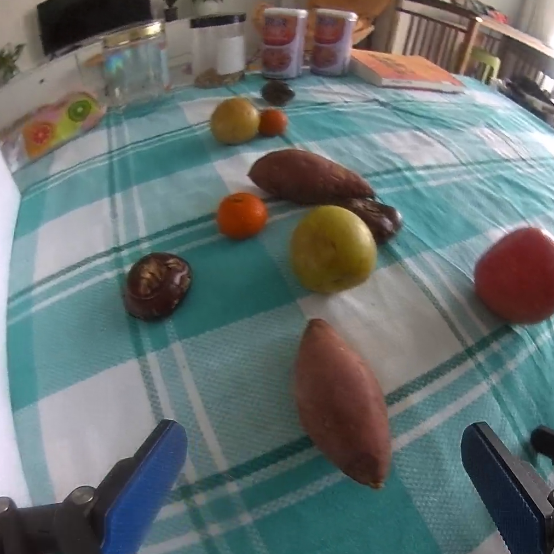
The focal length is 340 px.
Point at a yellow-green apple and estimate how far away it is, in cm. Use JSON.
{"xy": [333, 248], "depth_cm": 17.3}
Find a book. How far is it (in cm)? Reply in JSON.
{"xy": [406, 72], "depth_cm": 44.0}
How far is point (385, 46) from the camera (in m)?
1.751
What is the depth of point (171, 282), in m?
0.178
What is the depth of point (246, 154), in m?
0.282
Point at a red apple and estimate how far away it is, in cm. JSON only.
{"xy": [522, 275], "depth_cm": 17.3}
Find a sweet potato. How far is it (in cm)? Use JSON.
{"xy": [341, 400], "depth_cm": 13.2}
